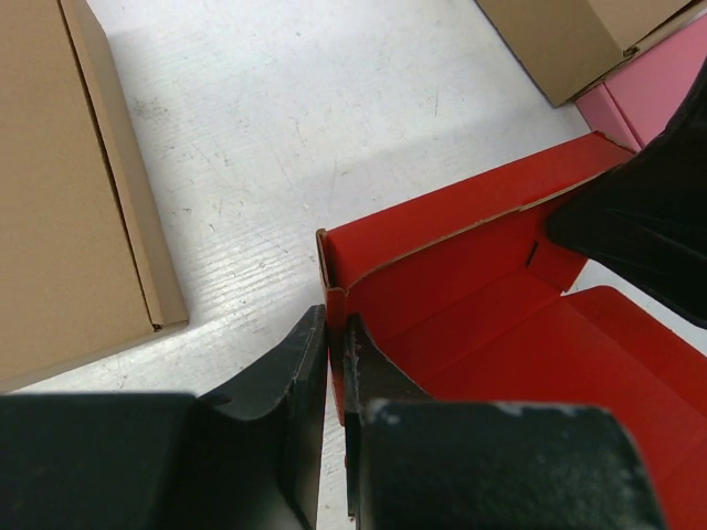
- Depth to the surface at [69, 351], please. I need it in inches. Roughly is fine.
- Estimated at 7 in.
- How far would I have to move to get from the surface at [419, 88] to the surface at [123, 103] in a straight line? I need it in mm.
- They're about 187 mm apart.
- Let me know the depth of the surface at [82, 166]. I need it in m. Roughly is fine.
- 0.20 m, roughly.
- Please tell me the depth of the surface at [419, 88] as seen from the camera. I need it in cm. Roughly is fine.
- Its depth is about 30 cm.
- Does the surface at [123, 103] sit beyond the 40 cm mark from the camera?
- No
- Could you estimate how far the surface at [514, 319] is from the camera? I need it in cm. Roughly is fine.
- It's 21 cm away.
